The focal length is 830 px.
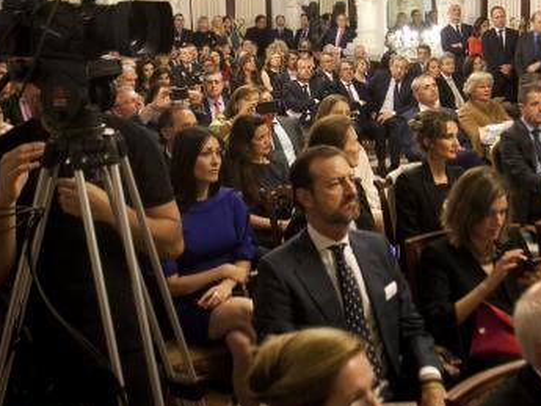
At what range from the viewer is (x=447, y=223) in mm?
2650

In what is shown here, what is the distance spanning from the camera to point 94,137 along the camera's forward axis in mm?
1914

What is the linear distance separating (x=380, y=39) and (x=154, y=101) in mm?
7696

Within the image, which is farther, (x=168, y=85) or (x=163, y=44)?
(x=168, y=85)

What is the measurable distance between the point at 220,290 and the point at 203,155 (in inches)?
20.2

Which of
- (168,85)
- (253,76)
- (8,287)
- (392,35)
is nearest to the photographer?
(8,287)

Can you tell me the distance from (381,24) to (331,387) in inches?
489

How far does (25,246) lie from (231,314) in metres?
1.03

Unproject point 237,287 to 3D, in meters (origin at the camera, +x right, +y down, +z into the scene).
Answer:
(-0.12, 0.31, 3.10)

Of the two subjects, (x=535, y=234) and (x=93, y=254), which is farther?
(x=535, y=234)

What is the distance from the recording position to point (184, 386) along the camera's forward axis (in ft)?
6.88

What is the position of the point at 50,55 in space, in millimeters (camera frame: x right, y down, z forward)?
(-484, -329, 1899)

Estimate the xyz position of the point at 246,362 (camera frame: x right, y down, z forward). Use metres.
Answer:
(-0.07, 0.53, 2.83)

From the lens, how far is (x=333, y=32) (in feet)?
46.6

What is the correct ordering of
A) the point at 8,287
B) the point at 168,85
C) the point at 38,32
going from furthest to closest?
the point at 168,85 > the point at 8,287 > the point at 38,32

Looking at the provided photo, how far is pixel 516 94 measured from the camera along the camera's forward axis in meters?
9.42

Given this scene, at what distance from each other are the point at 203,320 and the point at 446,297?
2.85 ft

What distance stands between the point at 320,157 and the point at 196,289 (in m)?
0.82

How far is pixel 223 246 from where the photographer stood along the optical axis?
3141mm

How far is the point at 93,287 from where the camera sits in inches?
83.9

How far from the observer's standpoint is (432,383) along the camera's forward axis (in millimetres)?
2236

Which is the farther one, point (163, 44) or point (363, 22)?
point (363, 22)

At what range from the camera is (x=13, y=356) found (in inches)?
80.4
